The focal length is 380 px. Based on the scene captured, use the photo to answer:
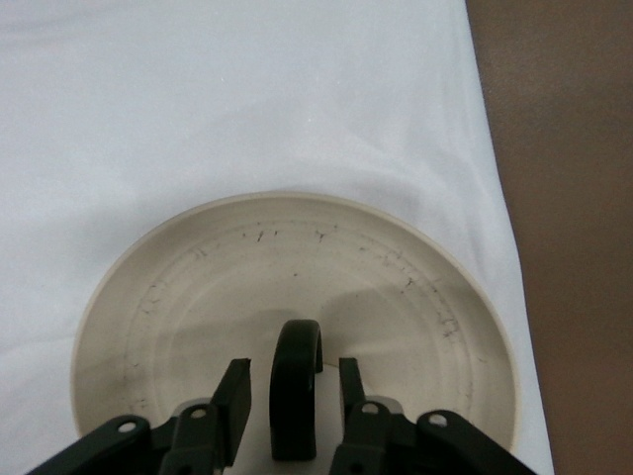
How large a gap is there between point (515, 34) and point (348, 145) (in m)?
0.095

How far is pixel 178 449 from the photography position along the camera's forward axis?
93 millimetres

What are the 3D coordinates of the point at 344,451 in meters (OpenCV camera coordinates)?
(0.006, 0.050, 0.090)

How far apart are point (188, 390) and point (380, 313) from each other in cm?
11.9

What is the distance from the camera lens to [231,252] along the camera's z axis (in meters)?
0.200

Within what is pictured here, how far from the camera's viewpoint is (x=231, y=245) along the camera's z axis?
0.198m

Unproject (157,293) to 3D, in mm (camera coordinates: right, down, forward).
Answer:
(-86, 29, 204)

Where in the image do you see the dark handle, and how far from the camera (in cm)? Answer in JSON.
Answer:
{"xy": [295, 381], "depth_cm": 13.9}

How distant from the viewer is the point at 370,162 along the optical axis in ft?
0.629

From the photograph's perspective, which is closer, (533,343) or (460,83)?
(460,83)

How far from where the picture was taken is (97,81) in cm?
19.2

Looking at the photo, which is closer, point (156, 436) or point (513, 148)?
point (156, 436)

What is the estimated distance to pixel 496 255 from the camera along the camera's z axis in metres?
0.197

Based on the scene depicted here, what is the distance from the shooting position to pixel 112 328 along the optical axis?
20.3 centimetres

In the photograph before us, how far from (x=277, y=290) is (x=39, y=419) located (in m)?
0.175

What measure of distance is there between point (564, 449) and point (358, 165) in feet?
0.677

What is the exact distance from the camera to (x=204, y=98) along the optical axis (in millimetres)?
191
